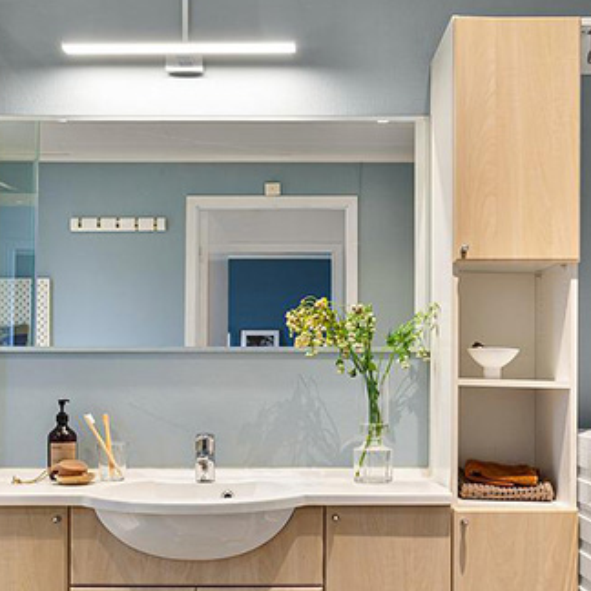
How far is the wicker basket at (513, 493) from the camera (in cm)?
245.1
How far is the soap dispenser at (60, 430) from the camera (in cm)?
269.7
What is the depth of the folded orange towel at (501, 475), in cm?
249.4
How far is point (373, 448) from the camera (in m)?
2.62
